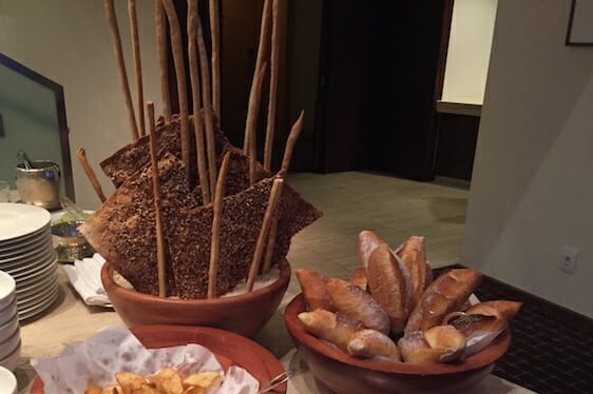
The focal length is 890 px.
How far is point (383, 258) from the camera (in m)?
1.143
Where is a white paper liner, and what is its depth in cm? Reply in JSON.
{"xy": [142, 362], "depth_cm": 112.3}
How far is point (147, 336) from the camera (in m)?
1.158
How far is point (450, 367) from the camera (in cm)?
106.1
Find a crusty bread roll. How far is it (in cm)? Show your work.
Position in the image: (388, 284)
Edge pixels: (378, 245), (400, 332)
Apparent span = √((400 - 378)² + (332 - 245)²) = 90 px
Physical span ≈ 11.4 cm
Depth = focal length × physical span / apparent span = 890 × 11.4 / 90 = 112.7 cm
